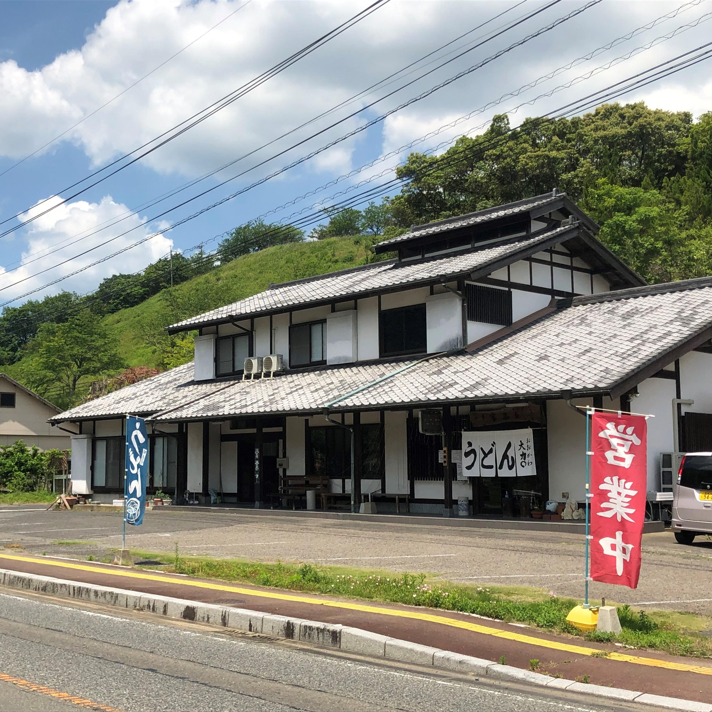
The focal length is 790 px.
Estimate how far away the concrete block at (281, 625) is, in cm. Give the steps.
Endpoints: (262, 623), (299, 629)
True size ≈ 37.4 cm
Size in pixels = √((299 - 262)² + (629 - 623)²) = 37 px
Depth = focal length × true size / size in pixels = 790 × 37.4 / 37 = 798.5 cm
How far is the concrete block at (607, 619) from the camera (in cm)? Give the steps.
Endpoints: (608, 605), (608, 632)
True size ≈ 24.2 cm
Size in pixels = 632 - 605 = 27 px
Depth = focal length × true size / size in pixels = 790 × 24.2 / 27 = 708.1 cm
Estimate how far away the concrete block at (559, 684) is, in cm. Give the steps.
Endpoints: (550, 678), (576, 682)
True size ≈ 19.1 cm
Size in pixels = √((576 - 550)² + (682 - 678)²) = 26 px
Depth = focal length × true size / size in pixels = 790 × 19.1 / 26 = 580.3 cm
